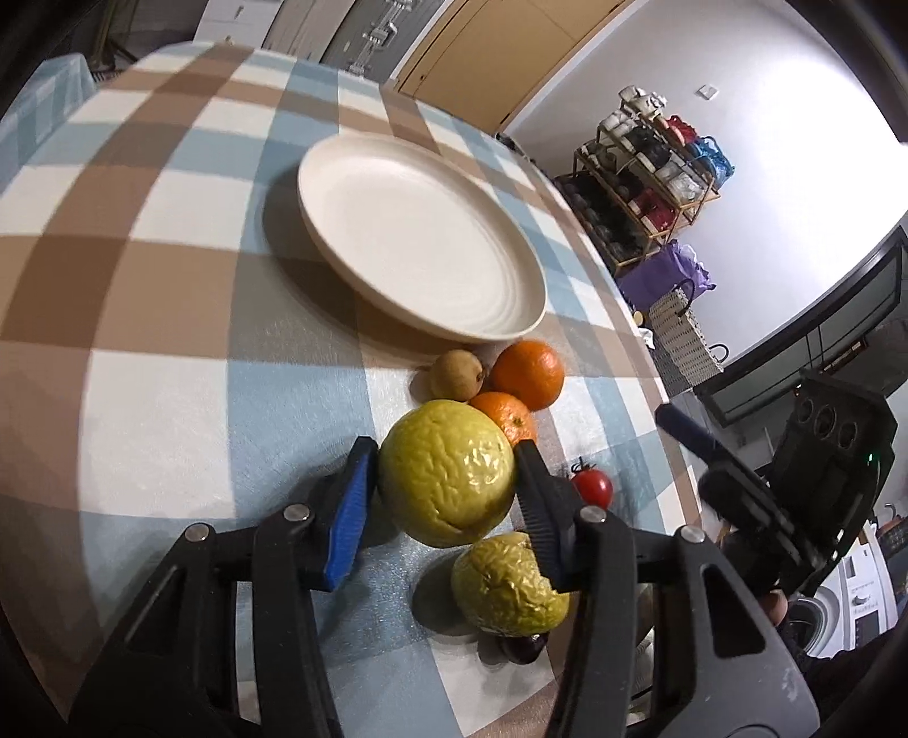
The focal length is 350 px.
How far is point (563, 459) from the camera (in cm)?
21.8
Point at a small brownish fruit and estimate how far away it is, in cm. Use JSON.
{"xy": [457, 374], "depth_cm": 16.8}
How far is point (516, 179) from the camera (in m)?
0.475
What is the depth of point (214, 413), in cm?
11.4
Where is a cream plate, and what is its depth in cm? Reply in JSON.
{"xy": [527, 317], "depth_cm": 24.3}
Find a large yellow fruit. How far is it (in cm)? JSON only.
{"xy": [446, 474], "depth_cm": 10.0}
